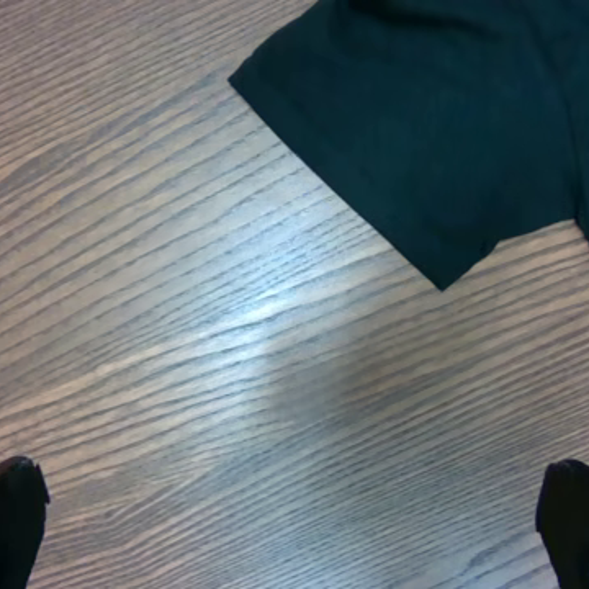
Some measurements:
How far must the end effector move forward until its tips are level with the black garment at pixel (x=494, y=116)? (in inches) The black garment at pixel (x=494, y=116) is 8.3 in ahead.
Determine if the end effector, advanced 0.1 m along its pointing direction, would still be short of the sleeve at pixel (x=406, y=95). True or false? True
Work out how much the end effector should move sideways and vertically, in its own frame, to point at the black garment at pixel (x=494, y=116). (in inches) Aligning the claw with the black garment at pixel (x=494, y=116) in the end effector's frame takes 4.0 in to the right and 1.6 in up.
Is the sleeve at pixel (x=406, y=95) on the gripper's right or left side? Right, judging by the image.
